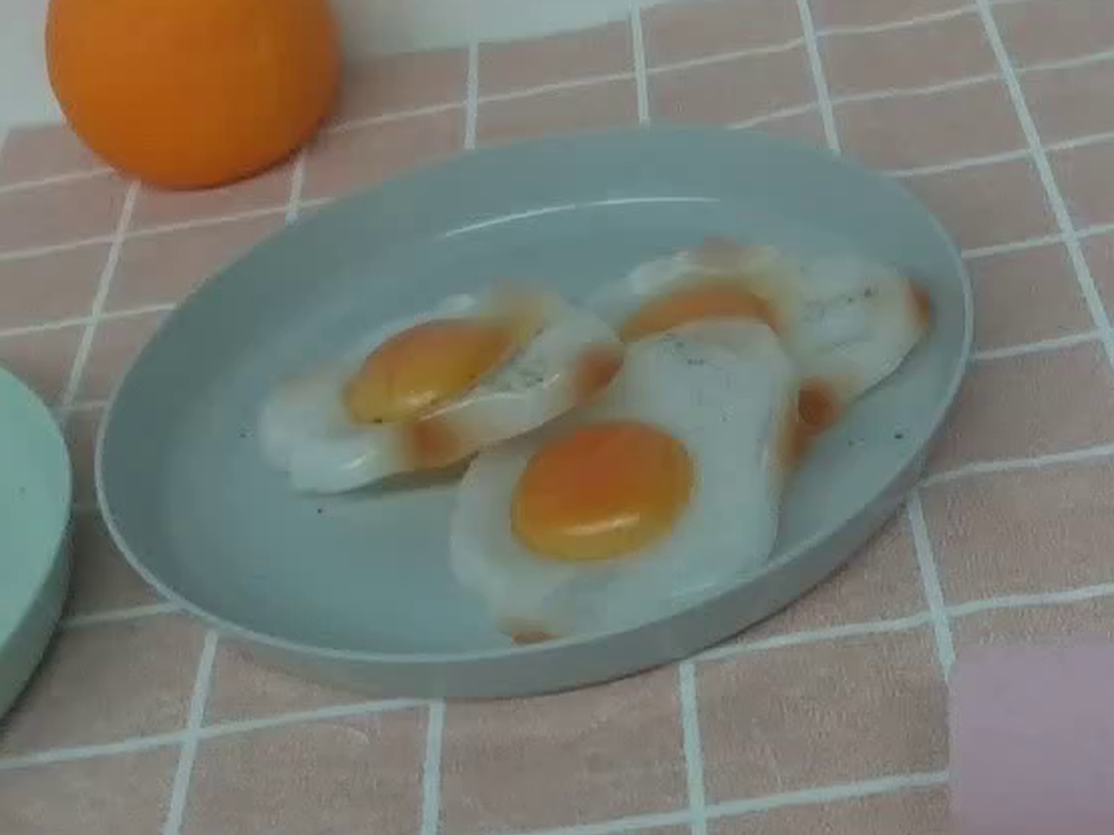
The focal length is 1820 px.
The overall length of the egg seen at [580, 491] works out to 0.092 m.
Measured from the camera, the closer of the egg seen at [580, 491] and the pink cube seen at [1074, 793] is the pink cube.
